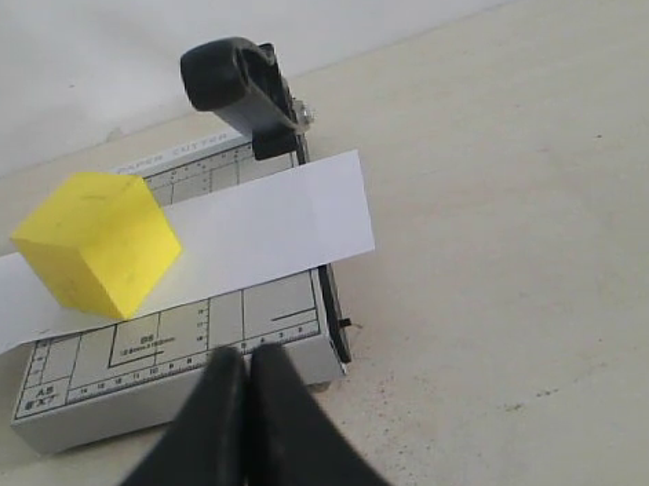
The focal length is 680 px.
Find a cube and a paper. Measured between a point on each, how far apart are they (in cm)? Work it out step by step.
Cube: pixel (102, 240), depth ≈ 36.4 cm
Paper: pixel (266, 229), depth ≈ 40.7 cm
Difference across the image ≈ 8.9 cm
Depth difference = 40.7 - 36.4 = 4.3 cm
Straight-line distance = sqrt(difference across the image^2 + depth difference^2) = sqrt(8.9^2 + 4.3^2) = 9.9 cm
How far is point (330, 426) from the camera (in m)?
0.089
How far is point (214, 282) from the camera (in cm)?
38.6
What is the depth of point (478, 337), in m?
0.342
